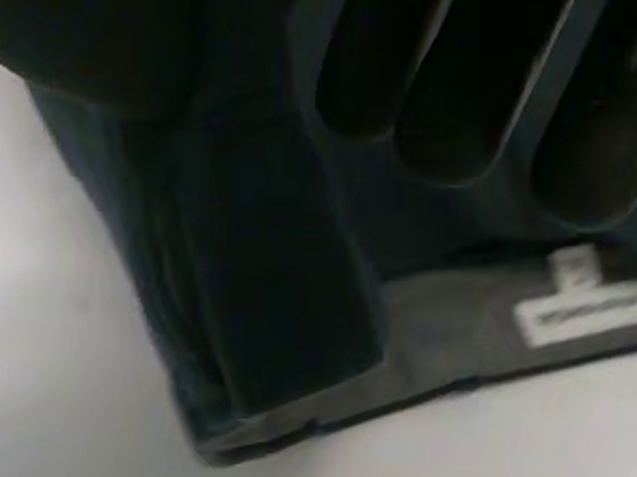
Prompt: Where along the depth axis is the point at 48,143, counting from the camera?
Response: around 10.6 in

Prompt: Distance of the point at 594,413 from camera < 5 in?
Response: no

Prompt: For this image, determine the depth of the point at 31,227.
Response: around 10.1 in

Prompt: What's the camera's distance to the point at 124,303?
Response: around 10.1 in

Prompt: please estimate depth for the point at 402,447
Response: around 10.7 in

Prompt: Could you estimate how far the point at 372,450 is from the camera?
Response: around 10.5 in

